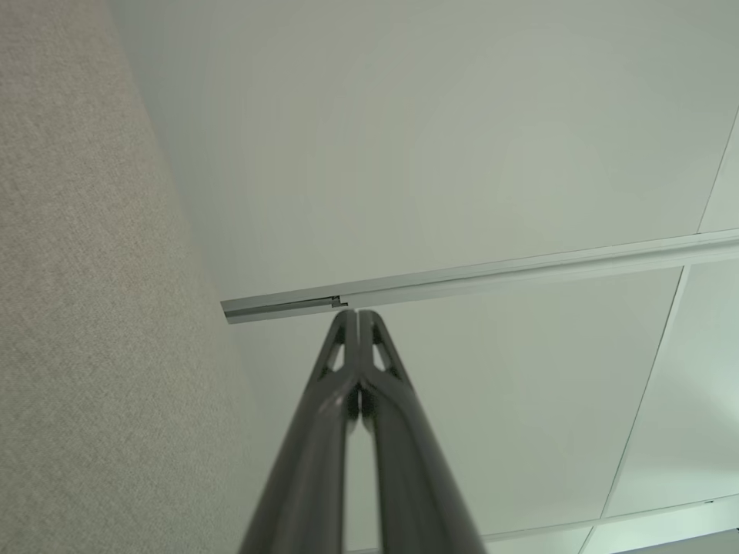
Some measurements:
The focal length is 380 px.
[INFO] farther object (pixel (68,140) | pixel (349,68)): pixel (349,68)
[INFO] pixel (442,298) to pixel (92,188) dist: 0.674 m
[INFO] pixel (259,61) z-depth: 0.564 m
[INFO] range to pixel (442,298): 0.813 m
[INFO] pixel (452,421) camera range: 0.983 m
[INFO] deeper object, pixel (546,488) vs pixel (92,188): pixel (546,488)
[INFO] line length pixel (452,421) to pixel (349,68): 0.846 m
